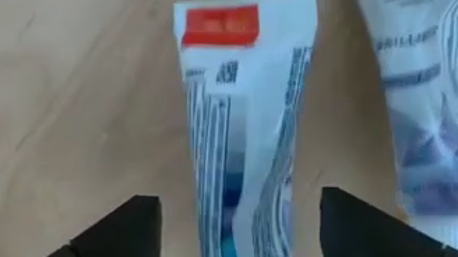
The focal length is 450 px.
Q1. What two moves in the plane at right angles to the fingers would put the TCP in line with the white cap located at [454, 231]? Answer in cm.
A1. Right: 5.4 cm, down: 0.7 cm

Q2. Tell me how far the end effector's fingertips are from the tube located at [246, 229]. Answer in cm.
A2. 0.8 cm

